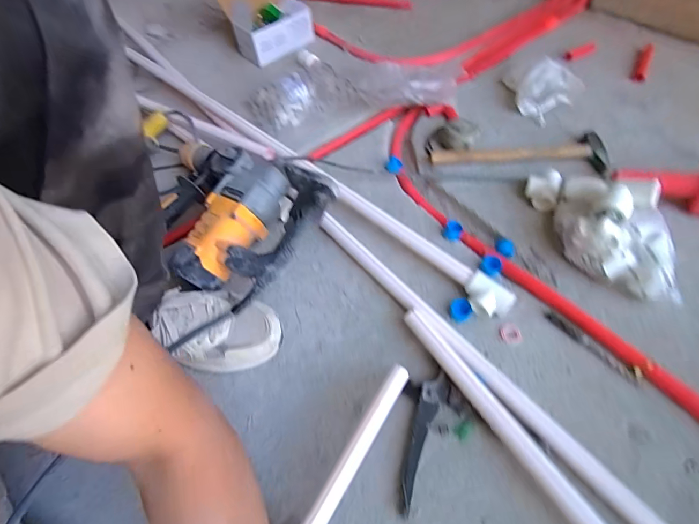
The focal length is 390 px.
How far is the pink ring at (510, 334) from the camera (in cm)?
54.0
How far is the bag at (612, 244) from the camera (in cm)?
57.3
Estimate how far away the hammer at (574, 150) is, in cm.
72.4
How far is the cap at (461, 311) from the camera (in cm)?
55.7
